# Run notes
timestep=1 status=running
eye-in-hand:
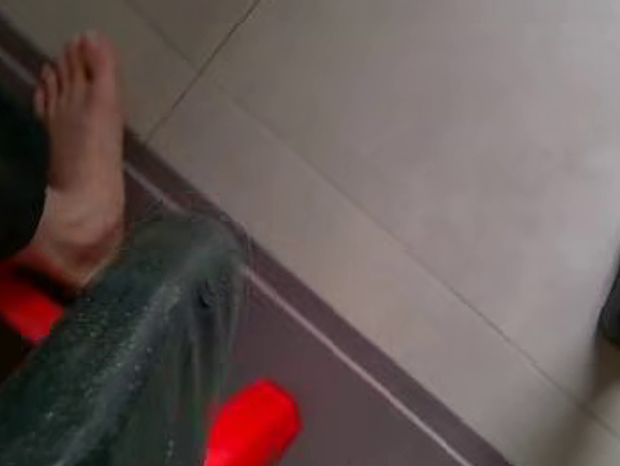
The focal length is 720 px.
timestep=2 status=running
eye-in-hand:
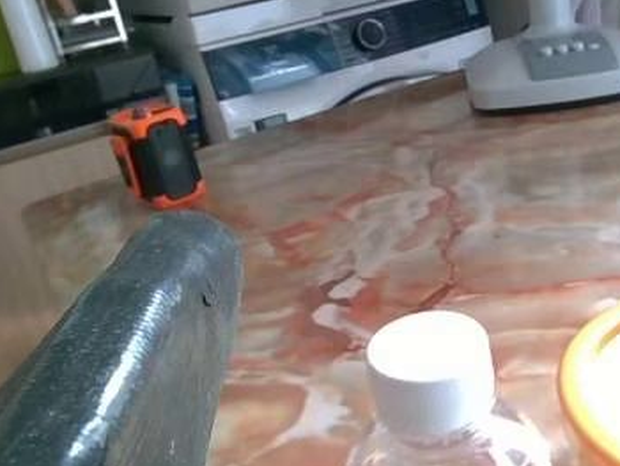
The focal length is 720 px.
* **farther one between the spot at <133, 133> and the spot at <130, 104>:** the spot at <130, 104>
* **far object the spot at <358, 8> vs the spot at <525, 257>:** the spot at <358, 8>
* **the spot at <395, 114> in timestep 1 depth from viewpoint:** 0.64 m
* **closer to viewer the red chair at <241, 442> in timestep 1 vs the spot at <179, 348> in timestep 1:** the spot at <179, 348> in timestep 1
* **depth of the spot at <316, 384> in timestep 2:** 0.40 m
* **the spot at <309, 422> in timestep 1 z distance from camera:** 0.69 m
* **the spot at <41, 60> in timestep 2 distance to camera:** 1.13 m
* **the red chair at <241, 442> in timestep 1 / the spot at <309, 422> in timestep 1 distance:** 0.10 m
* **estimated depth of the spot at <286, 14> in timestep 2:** 1.15 m
